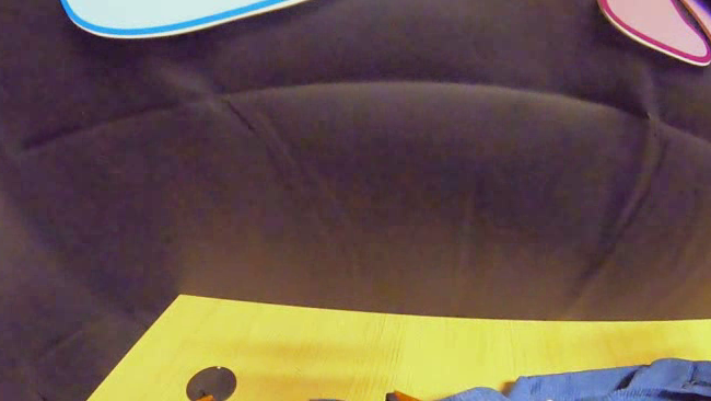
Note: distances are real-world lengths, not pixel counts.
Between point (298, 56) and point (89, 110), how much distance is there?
9.24 inches

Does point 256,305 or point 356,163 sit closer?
point 356,163

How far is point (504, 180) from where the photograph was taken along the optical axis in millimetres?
271

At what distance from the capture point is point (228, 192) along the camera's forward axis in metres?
0.323

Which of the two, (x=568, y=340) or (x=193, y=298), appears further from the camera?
(x=193, y=298)

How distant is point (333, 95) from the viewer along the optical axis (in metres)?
0.259

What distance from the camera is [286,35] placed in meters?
0.233

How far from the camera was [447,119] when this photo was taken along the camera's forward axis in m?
0.255

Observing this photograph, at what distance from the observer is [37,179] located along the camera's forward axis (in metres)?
0.344

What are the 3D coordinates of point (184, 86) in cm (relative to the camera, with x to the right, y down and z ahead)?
(-13.8, -12.0, 26.3)

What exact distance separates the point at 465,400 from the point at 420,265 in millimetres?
154

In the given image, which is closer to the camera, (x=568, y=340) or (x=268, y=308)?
(x=568, y=340)

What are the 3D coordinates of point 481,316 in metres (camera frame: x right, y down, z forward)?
(0.151, 0.142, 0.368)

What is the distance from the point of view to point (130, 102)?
0.277 meters

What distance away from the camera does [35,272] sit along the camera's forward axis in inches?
15.29

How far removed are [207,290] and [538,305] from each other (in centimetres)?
42.0

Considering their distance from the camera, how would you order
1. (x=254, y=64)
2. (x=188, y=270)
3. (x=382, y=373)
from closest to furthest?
1. (x=254, y=64)
2. (x=382, y=373)
3. (x=188, y=270)

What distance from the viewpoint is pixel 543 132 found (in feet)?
0.794

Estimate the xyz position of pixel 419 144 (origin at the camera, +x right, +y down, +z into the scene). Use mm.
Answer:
(50, -51, 269)

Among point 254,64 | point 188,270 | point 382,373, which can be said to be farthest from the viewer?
point 188,270

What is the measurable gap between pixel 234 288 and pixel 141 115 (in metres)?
0.267

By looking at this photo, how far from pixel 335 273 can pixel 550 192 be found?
0.235m

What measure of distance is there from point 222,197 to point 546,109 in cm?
30.1
